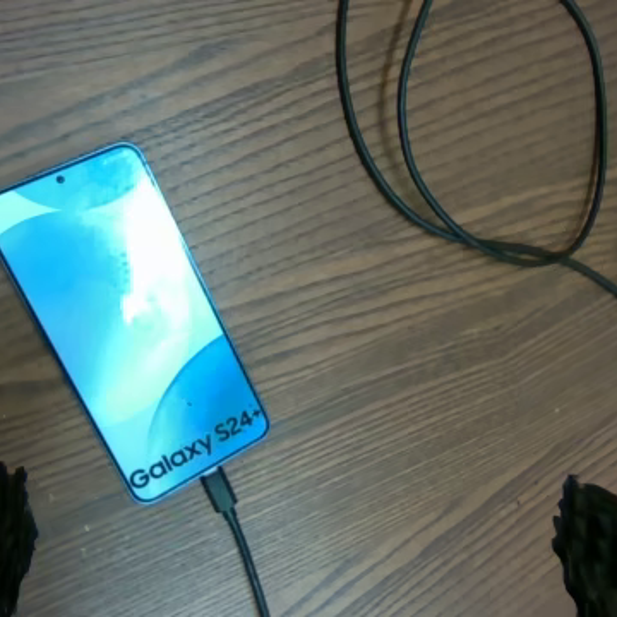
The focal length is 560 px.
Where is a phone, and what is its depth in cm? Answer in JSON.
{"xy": [83, 232], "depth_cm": 24.9}
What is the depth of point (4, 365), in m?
0.248
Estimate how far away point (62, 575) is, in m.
0.260
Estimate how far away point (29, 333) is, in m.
0.251
